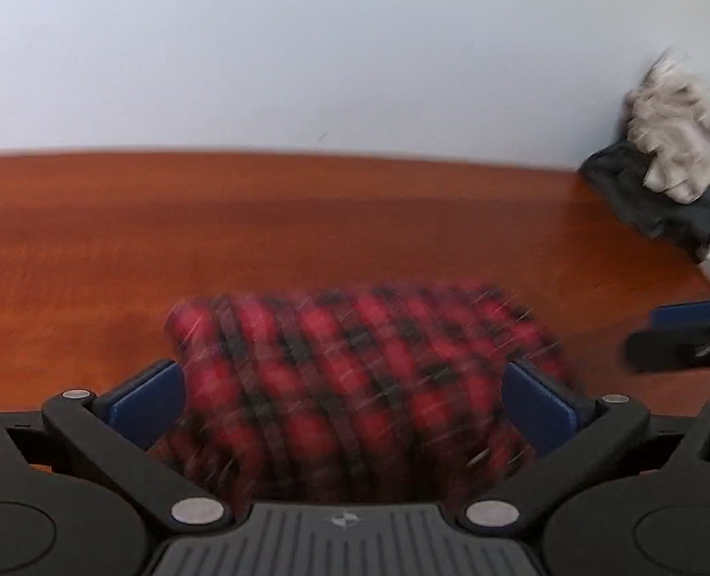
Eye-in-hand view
### distance from camera to the point at (700, 560)? (in centimeters)
Around 4.7 cm.

### Is it the wooden table near (24, 250) or the point at (660, 94) that's farther from the camera?
The point at (660, 94).

### The point at (561, 110) and the point at (671, 28): distance? (in centimeters)
Around 31.2 cm.

